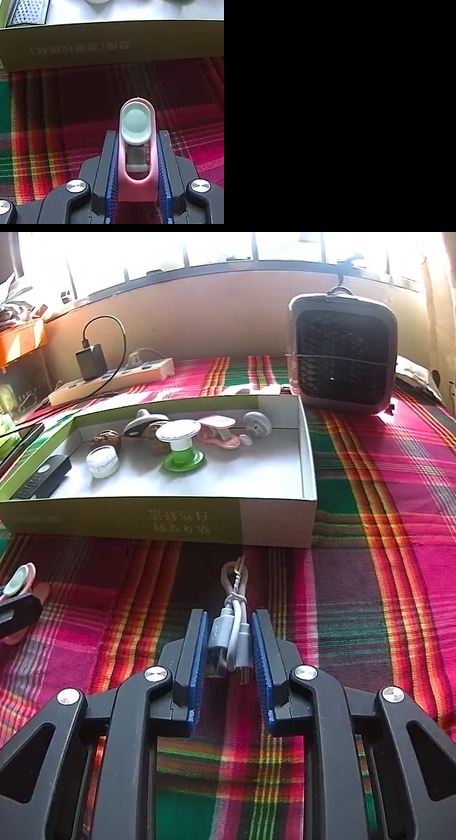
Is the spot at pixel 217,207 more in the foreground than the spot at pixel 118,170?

Yes

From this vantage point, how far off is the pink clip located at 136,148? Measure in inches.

4.4

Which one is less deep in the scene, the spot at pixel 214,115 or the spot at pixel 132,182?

spot at pixel 132,182

